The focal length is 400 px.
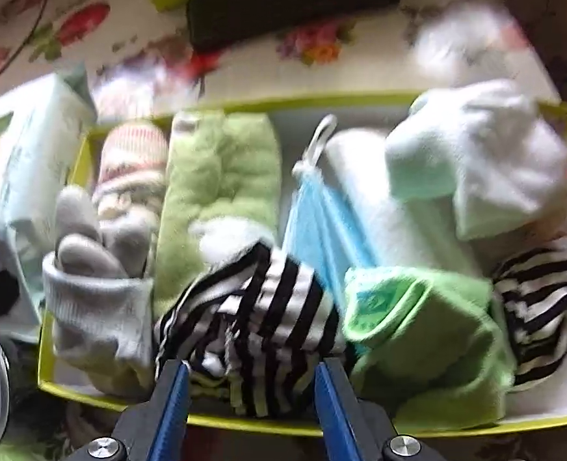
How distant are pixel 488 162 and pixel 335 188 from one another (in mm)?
71

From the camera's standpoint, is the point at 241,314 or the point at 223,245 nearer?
the point at 241,314

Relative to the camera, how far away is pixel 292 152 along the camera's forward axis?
0.205m

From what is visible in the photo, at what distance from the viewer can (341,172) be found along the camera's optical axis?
0.597 feet

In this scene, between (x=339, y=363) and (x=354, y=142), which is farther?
(x=354, y=142)

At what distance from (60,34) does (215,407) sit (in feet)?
1.311

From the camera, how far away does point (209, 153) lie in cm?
18.7

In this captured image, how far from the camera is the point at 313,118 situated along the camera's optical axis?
20.1cm

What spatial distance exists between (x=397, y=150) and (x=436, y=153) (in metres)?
0.015

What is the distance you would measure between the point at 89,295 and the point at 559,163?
20.5 cm

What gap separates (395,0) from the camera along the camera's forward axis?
257 mm

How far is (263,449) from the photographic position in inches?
6.75

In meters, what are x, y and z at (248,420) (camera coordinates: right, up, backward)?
(-0.014, -0.080, -0.155)

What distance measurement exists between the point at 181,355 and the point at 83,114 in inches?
7.38

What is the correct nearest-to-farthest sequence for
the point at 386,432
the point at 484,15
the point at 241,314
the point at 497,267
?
the point at 386,432 < the point at 241,314 < the point at 497,267 < the point at 484,15

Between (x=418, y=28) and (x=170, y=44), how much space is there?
188mm

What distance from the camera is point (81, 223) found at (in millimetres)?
152

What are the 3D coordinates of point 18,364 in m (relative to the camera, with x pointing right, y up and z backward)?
(-0.144, -0.071, -0.175)

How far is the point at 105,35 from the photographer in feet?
1.040

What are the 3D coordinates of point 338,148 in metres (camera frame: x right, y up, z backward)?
(0.026, 0.039, -0.187)

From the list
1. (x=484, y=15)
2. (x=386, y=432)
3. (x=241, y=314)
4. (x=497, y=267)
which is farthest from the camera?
(x=484, y=15)

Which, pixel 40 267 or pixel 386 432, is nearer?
pixel 386 432

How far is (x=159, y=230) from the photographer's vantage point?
175mm
